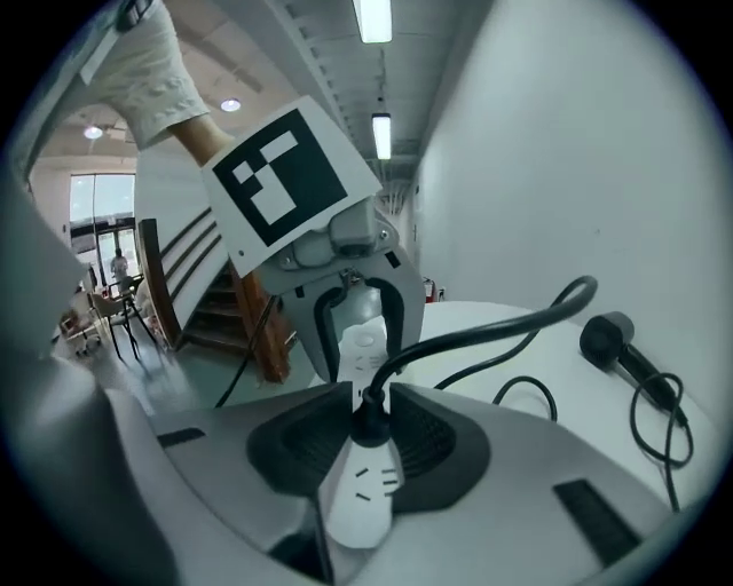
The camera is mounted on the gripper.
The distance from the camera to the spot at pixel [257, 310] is 33.5 in.
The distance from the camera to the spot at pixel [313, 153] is 3.2 in.
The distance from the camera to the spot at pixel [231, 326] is 59.3 in.
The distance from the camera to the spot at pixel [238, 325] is 60.5 in.
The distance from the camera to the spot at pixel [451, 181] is 50.0 in.
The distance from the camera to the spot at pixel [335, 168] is 3.5 in.
